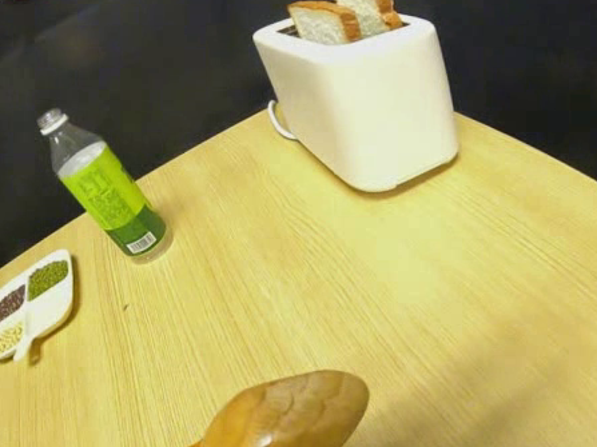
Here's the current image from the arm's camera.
Operator: How much more depth does pixel (468, 148) have than pixel (206, 327)?
Robot: 7.6 centimetres.
Operator: Is it pixel (158, 251) or pixel (359, 112) that's closer to the camera?
Robot: Pixel (359, 112).
Operator: Report the depth value at pixel (370, 426).
Robot: 24.5 centimetres.
